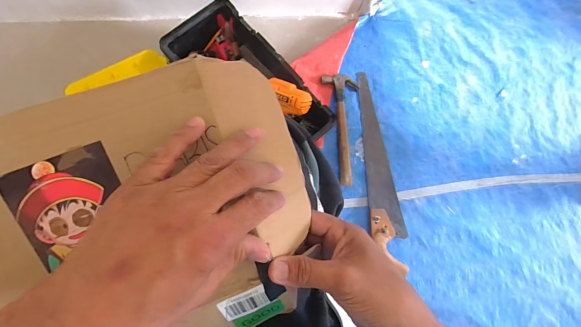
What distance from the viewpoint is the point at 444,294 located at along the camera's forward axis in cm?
73.1

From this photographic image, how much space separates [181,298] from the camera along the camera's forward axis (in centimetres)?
16.9

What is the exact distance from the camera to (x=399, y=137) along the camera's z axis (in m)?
0.783

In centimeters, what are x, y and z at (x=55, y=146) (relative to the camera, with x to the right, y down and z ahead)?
(-17.7, -1.3, 20.8)

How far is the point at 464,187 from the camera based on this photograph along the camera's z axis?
2.577 feet

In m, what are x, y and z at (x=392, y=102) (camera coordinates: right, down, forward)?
(0.298, -0.178, 0.806)

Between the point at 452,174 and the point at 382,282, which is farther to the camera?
the point at 452,174

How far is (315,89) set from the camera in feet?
2.561

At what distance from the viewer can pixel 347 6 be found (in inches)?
31.29

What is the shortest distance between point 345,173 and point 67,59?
35.69 inches

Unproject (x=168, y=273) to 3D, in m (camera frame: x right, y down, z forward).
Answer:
(-0.071, 0.064, 0.160)

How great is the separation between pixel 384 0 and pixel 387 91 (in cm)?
27.5

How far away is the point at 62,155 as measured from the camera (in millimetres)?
211

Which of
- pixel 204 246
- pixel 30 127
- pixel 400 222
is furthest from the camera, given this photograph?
pixel 400 222

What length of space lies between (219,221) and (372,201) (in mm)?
638

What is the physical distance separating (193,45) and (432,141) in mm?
703

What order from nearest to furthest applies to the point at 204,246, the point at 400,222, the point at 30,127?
1. the point at 204,246
2. the point at 30,127
3. the point at 400,222

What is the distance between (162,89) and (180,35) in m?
0.496

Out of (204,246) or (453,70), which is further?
(453,70)

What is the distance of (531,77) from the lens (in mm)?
853

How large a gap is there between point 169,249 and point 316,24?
0.825m

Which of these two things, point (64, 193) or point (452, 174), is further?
point (452, 174)

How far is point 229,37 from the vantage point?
71.7 cm
